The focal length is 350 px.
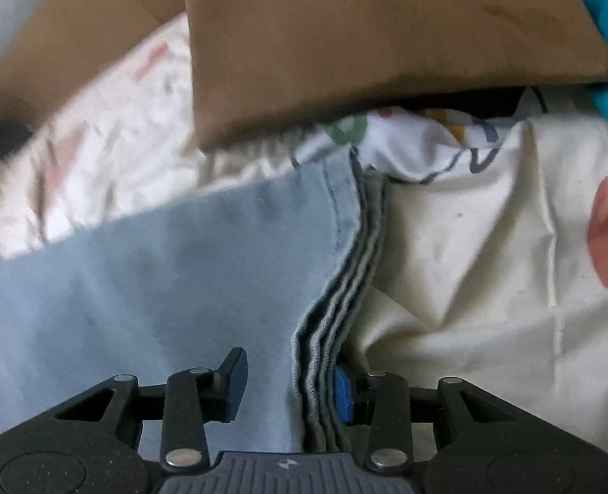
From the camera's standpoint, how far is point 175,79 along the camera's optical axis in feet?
1.165

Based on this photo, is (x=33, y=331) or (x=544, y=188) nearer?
(x=544, y=188)

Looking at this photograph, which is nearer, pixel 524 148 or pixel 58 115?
pixel 524 148

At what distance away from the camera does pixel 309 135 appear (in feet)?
0.697

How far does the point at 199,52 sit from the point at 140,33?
40.9 centimetres

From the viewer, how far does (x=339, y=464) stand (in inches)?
2.09

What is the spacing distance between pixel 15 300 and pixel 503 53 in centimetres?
52.5

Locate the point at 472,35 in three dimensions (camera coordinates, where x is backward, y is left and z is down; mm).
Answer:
(-145, -89, -115)

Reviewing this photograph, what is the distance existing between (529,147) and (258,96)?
0.163 m

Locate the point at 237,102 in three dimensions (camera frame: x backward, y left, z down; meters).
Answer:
(-0.213, 0.043, -0.096)

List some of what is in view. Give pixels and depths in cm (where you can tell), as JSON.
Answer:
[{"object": "brown cloth", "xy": [387, 36], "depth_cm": 16.5}, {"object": "jeans", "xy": [326, 327]}]

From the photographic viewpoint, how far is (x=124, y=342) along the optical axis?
0.220 meters

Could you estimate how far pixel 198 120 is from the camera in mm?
231

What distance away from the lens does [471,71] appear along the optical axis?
0.149m

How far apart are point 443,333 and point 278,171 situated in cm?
13.7

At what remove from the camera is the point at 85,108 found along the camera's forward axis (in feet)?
1.592

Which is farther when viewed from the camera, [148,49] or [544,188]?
[148,49]

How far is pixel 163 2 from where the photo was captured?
1.405 ft
